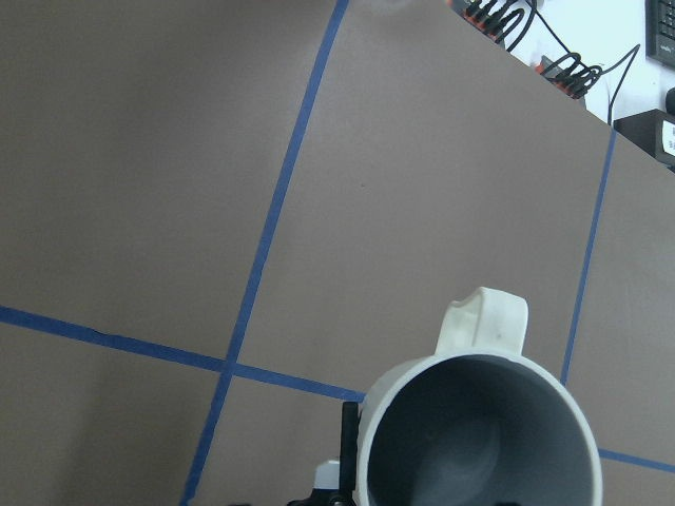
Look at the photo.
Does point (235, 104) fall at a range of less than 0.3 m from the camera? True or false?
False.
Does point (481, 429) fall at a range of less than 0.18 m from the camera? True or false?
False.
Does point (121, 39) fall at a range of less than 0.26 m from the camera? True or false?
False.
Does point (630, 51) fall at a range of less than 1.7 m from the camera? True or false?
True.
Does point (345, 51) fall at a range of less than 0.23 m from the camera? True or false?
False.
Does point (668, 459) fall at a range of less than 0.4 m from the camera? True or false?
False.
